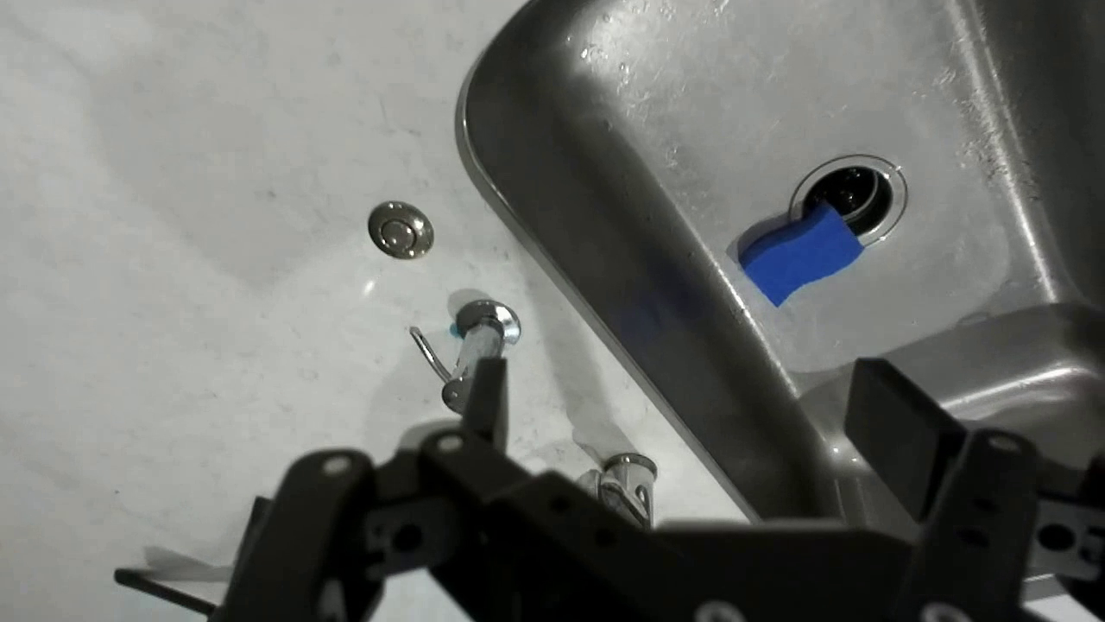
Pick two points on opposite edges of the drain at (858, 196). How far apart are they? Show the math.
Real span ≈ 11.4 cm
Edges: (804, 179), (902, 211)
Apparent span = √((902 − 804)² + (211 − 179)²) = 103 px
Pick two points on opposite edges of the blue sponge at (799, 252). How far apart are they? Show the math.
Real span ≈ 6.9 cm
Edges: (785, 227), (815, 280)
Apparent span = √((815 − 785)² + (280 − 227)²) = 61 px
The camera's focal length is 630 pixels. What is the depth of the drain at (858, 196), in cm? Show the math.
Distance = focal length × real span ÷ apparent span = 630 × 11.4 ÷ 103 = 69.7 cm
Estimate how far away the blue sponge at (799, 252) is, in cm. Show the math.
Distance = focal length × real span ÷ apparent span = 630 × 6.9 ÷ 61 = 71.3 cm
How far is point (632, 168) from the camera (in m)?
0.652
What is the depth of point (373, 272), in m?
0.479
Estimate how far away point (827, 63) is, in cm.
59.3
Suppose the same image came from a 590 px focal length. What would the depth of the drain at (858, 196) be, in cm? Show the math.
Distance = focal length × real span ÷ apparent span = 590 × 11.4 ÷ 103 = 65.3 cm
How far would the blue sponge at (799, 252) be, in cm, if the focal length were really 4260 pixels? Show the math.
Distance = focal length × real span ÷ apparent span = 4260 × 6.9 ÷ 61 = 481.9 cm
